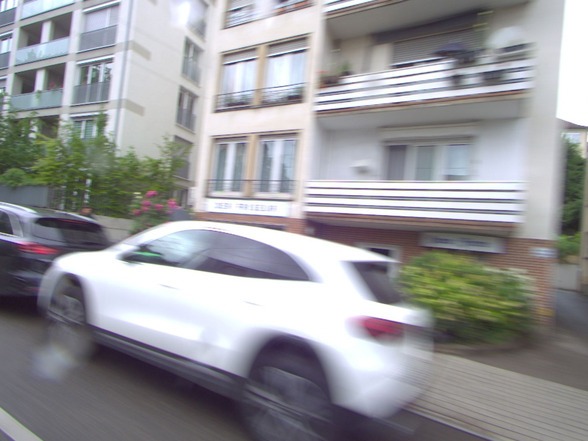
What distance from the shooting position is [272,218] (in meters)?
10.5

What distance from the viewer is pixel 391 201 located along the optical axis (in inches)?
358

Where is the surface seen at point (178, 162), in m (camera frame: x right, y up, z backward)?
(-5.73, 2.73, -17.71)

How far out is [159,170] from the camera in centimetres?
1715

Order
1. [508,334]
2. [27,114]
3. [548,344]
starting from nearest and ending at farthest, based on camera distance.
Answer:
1. [508,334]
2. [548,344]
3. [27,114]

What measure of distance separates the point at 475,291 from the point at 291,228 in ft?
17.3

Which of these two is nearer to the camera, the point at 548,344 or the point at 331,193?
the point at 548,344

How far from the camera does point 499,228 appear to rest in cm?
791

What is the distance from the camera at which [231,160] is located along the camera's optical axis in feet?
38.4

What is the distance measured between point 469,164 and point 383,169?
216 cm

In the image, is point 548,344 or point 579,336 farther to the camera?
point 579,336

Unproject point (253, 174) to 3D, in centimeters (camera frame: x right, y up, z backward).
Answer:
(-126, 134, -1108)

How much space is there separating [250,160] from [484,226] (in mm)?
6570

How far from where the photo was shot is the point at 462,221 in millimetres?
8256

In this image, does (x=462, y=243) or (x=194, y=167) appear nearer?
(x=462, y=243)

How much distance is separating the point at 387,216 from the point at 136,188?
13873mm

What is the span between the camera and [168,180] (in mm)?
17646

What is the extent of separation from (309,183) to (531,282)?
216 inches

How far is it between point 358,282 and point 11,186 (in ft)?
57.7

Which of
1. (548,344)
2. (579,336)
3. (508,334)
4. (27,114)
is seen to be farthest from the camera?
(27,114)

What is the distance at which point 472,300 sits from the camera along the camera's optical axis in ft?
19.5

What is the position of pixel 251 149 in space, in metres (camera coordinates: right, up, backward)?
(-1.32, 2.09, -11.21)

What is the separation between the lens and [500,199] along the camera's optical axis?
7979mm
